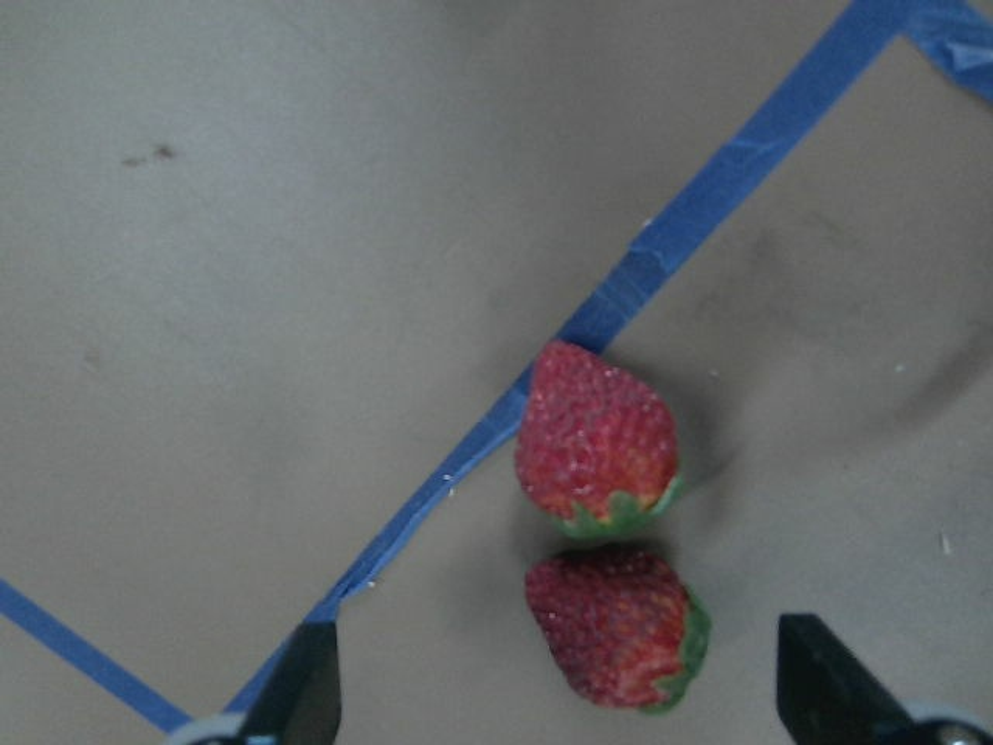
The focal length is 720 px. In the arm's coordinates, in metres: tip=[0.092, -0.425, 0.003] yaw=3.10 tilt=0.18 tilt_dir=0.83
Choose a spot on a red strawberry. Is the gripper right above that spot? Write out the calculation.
Red strawberry: pixel (626, 629)
Where the gripper would land: (553, 634)
Gap right in the picture ≈ 0.015 m
Gap up in the picture ≈ 0.012 m
Picture right, in the arm's axes = (cos(yaw), sin(yaw)) = (cos(3.10), sin(3.10)) = (-0.999, 0.042)
Picture up, in the arm's axes = (-sin(yaw), cos(yaw)) = (-0.042, -0.999)
Move = gap right × picture right + gap up × picture up = 0.015 × (-0.999, 0.042) + 0.012 × (-0.042, -0.999) = (-0.015, -0.011) m
Target = tip + move = (0.092, -0.425) + (-0.015, -0.011) = (0.077, -0.436) m
Length of the move = √((-0.015)² + (-0.011)²) = 0.019 m
Lined up (within 0.02 m)? 0.019 < 0.02, so yes
